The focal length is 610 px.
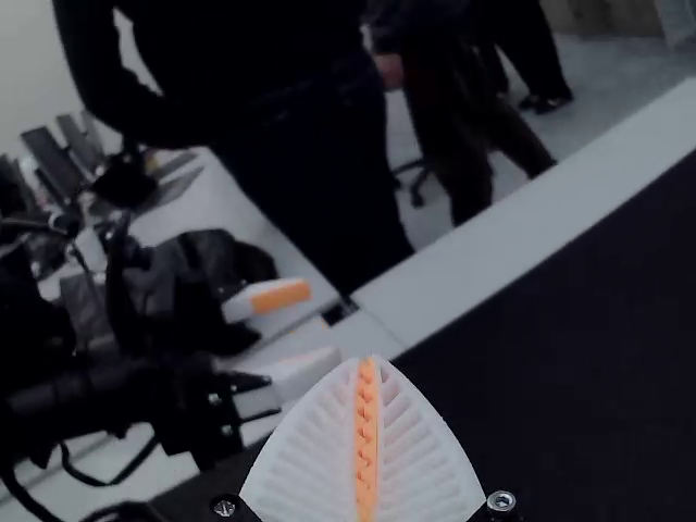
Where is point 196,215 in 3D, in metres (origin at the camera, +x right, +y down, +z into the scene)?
(-0.415, -0.146, 1.517)

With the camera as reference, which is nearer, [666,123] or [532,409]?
[532,409]

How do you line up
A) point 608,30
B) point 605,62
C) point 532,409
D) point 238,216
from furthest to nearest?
point 608,30 > point 605,62 > point 238,216 > point 532,409

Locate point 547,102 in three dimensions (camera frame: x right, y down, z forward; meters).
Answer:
(1.104, -0.976, 3.188)

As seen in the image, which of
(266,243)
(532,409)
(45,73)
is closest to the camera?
(532,409)

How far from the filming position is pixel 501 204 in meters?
0.84

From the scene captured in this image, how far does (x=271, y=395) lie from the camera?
0.934 feet

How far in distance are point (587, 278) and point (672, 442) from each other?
0.25 m

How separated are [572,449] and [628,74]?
3.52 m

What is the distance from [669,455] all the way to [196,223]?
1274 mm

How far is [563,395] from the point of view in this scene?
0.48m

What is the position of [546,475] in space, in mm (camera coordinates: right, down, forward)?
(146, 156, 415)

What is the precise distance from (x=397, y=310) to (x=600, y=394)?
0.32 m

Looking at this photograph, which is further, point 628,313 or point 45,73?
point 45,73

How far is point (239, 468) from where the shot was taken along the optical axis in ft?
1.91

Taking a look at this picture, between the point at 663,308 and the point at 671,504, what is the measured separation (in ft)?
0.72

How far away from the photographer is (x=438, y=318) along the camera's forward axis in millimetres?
681

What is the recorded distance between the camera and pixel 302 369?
29.0cm

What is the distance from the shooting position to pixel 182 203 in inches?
67.36

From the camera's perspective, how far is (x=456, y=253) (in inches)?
30.76

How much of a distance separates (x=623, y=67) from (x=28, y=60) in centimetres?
361.5

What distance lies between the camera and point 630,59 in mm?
3486

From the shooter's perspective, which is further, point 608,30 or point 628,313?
point 608,30
